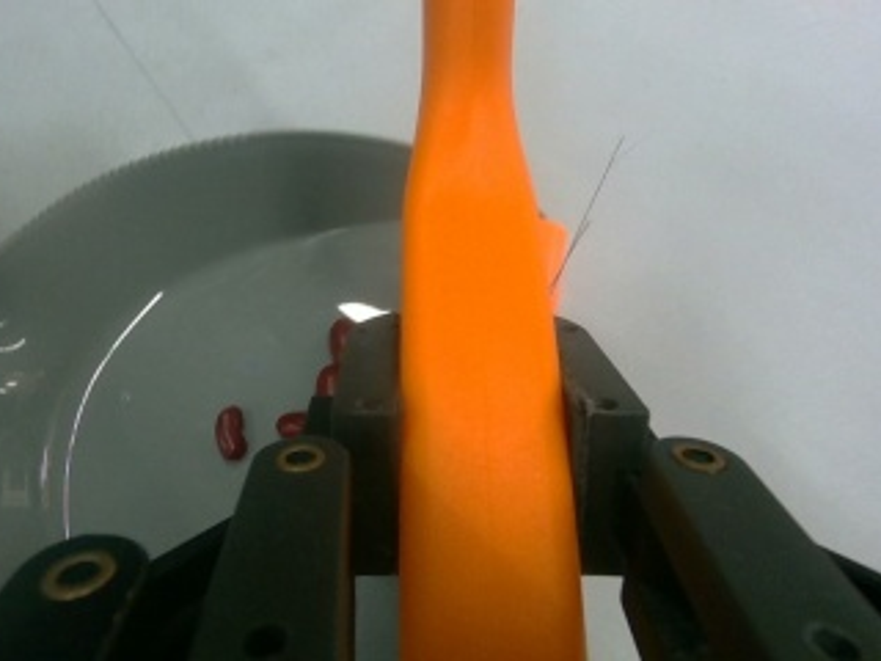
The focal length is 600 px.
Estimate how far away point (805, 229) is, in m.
0.18
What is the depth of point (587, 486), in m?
0.08
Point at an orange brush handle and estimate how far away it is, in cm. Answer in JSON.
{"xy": [488, 563], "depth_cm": 7.3}
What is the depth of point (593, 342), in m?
0.10
